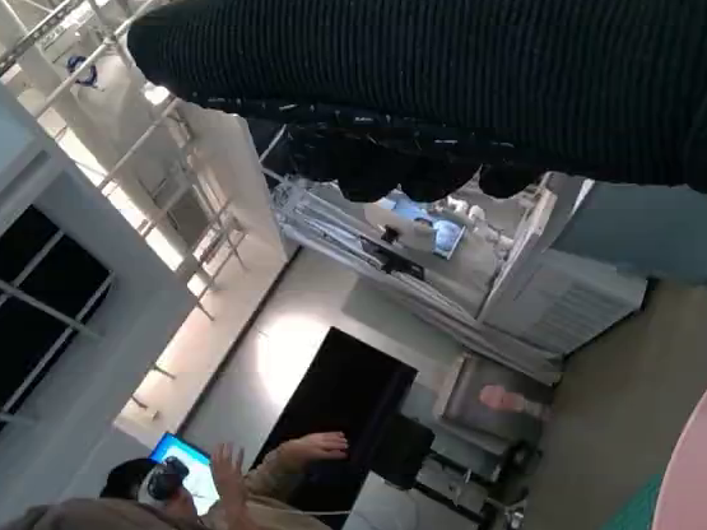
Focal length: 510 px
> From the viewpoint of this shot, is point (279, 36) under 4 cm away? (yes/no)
no
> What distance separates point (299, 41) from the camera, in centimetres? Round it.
around 8 cm
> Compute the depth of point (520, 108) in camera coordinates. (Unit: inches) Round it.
around 3 in
